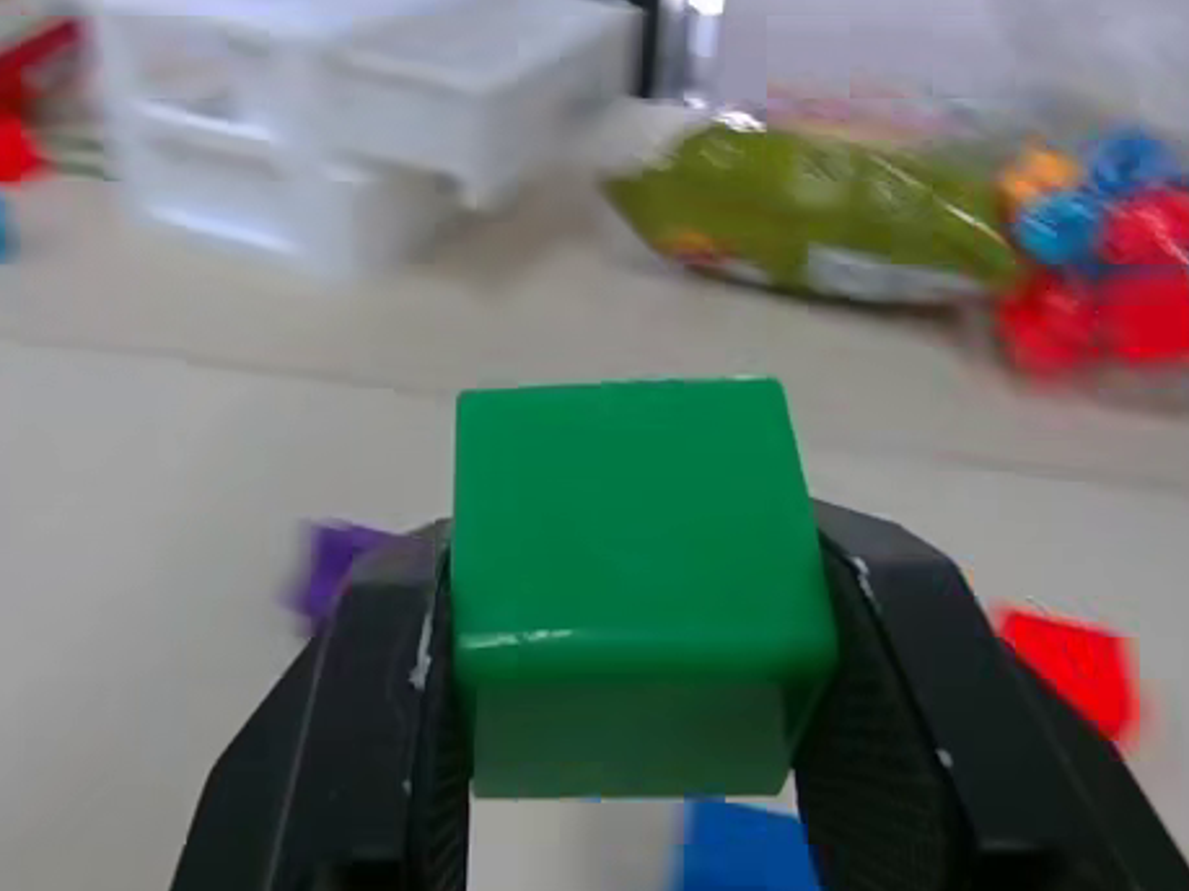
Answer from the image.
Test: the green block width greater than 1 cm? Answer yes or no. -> yes
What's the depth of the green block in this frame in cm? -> 7.9 cm
